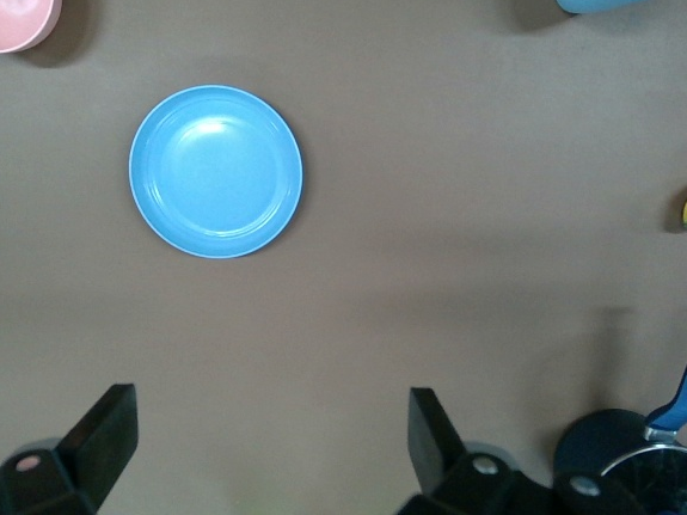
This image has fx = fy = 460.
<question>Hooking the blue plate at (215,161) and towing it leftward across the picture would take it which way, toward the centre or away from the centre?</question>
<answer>away from the centre</answer>
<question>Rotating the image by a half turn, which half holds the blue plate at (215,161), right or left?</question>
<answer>right</answer>
